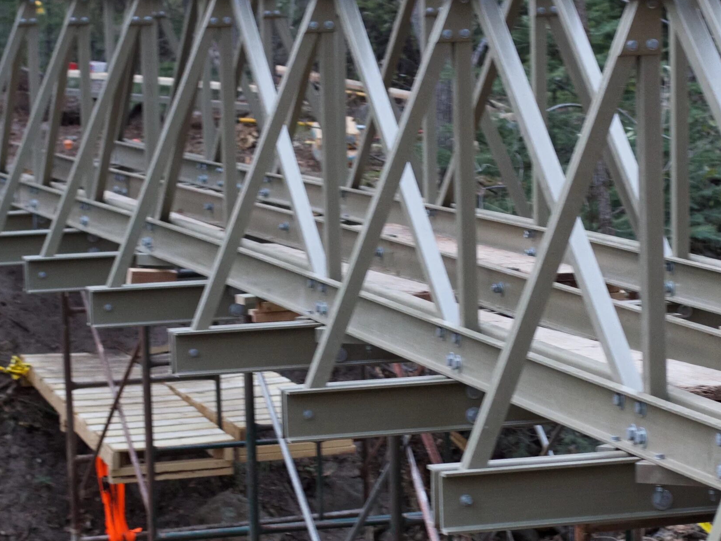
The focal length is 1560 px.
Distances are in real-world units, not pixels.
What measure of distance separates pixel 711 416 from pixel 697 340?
1150 mm

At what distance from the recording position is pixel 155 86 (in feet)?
33.1

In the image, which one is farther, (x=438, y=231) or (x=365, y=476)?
(x=365, y=476)

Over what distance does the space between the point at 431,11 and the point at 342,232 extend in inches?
84.6

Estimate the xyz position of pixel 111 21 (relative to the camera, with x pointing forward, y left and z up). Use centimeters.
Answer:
(1061, 167, 167)

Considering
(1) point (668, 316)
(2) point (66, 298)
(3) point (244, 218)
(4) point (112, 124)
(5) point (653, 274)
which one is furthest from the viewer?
(2) point (66, 298)

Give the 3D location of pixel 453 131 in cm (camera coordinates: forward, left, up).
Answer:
(654, -39, 58)

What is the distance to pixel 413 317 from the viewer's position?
22.0ft

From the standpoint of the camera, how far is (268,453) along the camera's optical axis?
12417 mm

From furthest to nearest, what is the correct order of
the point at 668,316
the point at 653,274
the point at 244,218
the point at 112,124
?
the point at 112,124
the point at 244,218
the point at 668,316
the point at 653,274

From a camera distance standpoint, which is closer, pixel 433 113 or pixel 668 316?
pixel 668 316

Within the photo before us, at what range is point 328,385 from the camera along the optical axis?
6.82m

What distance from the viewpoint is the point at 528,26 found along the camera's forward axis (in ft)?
52.8

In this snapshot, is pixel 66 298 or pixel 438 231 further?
pixel 66 298

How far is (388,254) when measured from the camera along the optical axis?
8.20 m

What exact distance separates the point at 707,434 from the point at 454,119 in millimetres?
1895

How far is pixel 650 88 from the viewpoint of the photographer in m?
4.81

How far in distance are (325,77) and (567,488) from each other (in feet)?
8.89

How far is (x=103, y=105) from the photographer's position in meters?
9.68

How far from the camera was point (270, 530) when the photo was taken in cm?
1122

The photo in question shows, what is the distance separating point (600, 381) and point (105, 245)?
7.00 metres

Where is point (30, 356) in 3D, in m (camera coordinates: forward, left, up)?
(15.45, 3.23, -0.84)

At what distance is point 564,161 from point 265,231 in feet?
26.0
